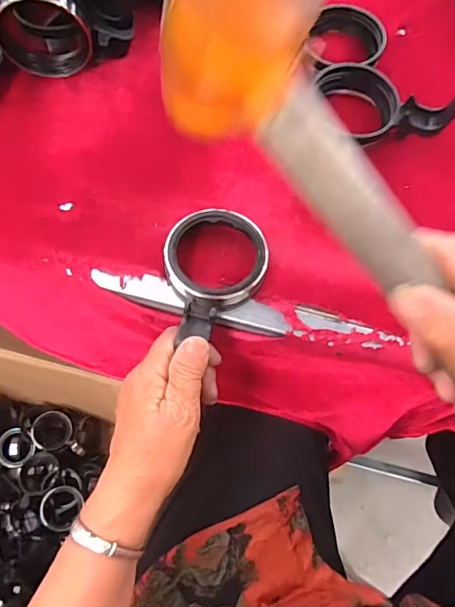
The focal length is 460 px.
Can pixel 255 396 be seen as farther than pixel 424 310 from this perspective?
Yes

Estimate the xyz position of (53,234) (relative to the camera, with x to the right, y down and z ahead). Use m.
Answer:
(-0.128, -0.050, 0.334)

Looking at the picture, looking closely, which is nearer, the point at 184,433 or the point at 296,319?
the point at 184,433

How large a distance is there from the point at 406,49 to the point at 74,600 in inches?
19.99

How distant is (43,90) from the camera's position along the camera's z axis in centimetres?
39.4

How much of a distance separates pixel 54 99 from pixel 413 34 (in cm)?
33.3

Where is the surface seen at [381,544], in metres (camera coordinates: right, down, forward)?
(0.330, 0.517, 0.965)

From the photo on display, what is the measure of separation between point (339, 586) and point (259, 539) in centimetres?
7.5

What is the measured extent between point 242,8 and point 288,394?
0.916 feet

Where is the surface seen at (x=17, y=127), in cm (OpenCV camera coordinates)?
(-17.1, -14.2, 37.3)

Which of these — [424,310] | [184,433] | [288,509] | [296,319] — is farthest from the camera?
[288,509]

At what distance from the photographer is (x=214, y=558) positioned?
339 millimetres

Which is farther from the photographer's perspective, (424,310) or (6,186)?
(6,186)

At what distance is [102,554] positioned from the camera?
25.4cm

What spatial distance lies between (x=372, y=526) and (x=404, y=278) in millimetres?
933

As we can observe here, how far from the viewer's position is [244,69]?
199mm

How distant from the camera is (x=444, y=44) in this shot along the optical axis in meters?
0.43

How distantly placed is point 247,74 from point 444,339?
0.474 ft

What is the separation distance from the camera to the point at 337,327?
32.0cm

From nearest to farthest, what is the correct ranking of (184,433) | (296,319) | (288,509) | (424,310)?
(424,310) < (184,433) < (296,319) < (288,509)

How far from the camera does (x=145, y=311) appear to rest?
0.33m

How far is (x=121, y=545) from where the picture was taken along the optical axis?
25.8 cm

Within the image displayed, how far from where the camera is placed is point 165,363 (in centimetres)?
29.8
